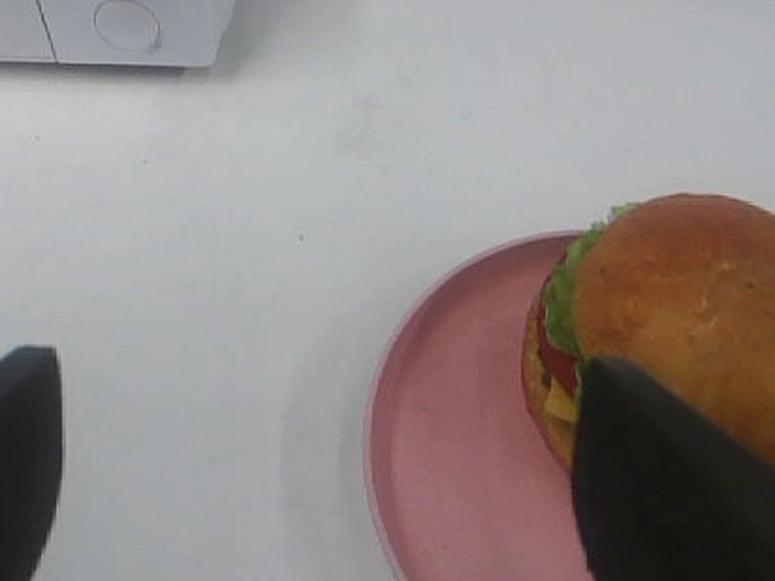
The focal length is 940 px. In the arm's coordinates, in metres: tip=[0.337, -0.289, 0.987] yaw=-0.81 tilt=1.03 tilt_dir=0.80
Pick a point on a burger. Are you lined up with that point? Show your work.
Burger: at (713, 311)
Going straight down, the gripper lands: below the image
Offset right in the image ~ 0.122 m
Offset up in the image ~ 0.106 m
Image right, in the arm's axes = (cos(yaw), sin(yaw)) = (cos(-0.81), sin(-0.81)) = (0.689, -0.724)
Image up, in the arm's axes = (-sin(yaw), cos(yaw)) = (0.724, 0.689)
Move = offset right * image right + offset up * image up = 0.122 * (0.689, -0.724) + 0.106 * (0.724, 0.689) = (0.161, -0.015) m
Target = tip + move = (0.337, -0.289) + (0.161, -0.015) = (0.498, -0.304) m
Length of the move = sqrt(0.161**2 + (-0.015)**2) = 0.162 m
Lined up (within 0.02 m)? 0.162 >= 0.02, so no
